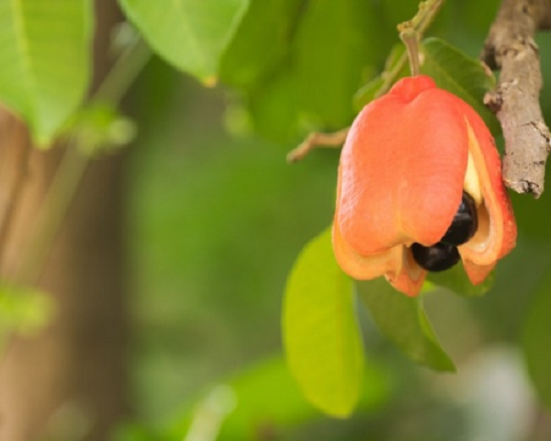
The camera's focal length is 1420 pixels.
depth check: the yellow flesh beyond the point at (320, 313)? no
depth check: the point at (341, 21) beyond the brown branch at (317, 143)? yes
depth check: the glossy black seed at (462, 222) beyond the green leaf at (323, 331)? no
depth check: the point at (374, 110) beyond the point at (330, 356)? no
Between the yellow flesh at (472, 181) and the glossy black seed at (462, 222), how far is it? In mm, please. 16
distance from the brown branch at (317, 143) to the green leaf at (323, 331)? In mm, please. 94
